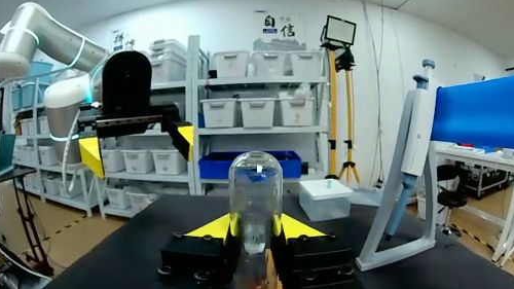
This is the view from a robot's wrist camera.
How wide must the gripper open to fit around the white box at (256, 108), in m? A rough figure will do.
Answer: About 0.25 m
